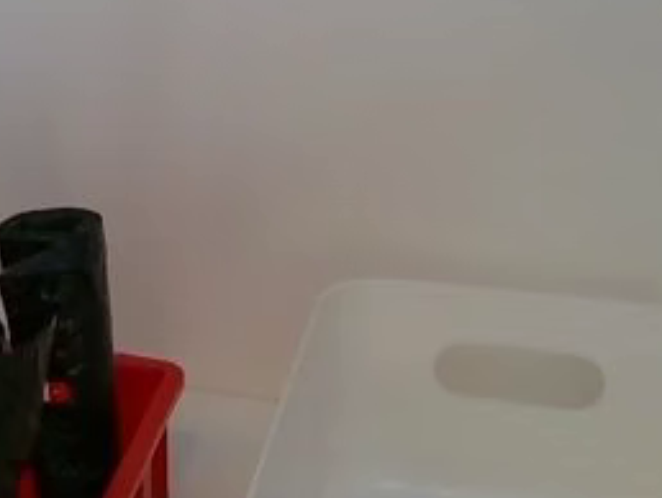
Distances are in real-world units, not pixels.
How far is it from the spot at pixel (645,73) over to the spot at pixel (416,337)? Round it. Don't use digits. Answer: seventeen centimetres
How far is it from the spot at pixel (522,245) over to the spot at pixel (227,70)? Round it. Don't use digits. Answer: eighteen centimetres
How far is it from the spot at pixel (60,62) over to the spot at pixel (242,178)? Round it. Don't use digits. Answer: twelve centimetres
Is the spot at pixel (83,409) located more distant from the camera compared to the spot at pixel (416,337)? Answer: no
depth of the spot at pixel (522,245)
Round it. Don't use digits. Answer: fifty-six centimetres
